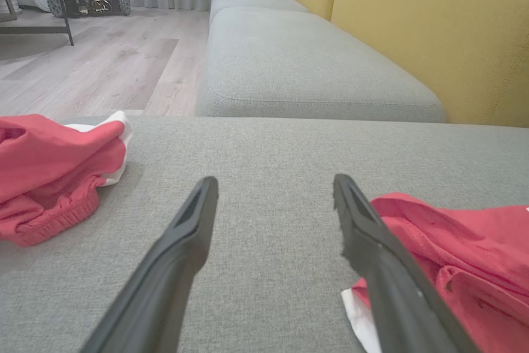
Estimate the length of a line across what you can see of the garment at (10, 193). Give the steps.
Real span ~ 8.8 cm
Edge pixels: (6, 117), (13, 241)
Span in pixels = sqrt((13 - 6)**2 + (241 - 117)**2) = 124 px
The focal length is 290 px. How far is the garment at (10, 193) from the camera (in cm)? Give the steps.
Depth = focal length * real span / span in pixels = 290 * 8.8 / 124 = 20.6 cm
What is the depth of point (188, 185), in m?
0.281
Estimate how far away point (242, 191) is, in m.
0.277
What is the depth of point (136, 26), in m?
2.442
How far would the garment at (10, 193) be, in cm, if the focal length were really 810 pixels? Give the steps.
Depth = focal length * real span / span in pixels = 810 * 8.8 / 124 = 57.5 cm
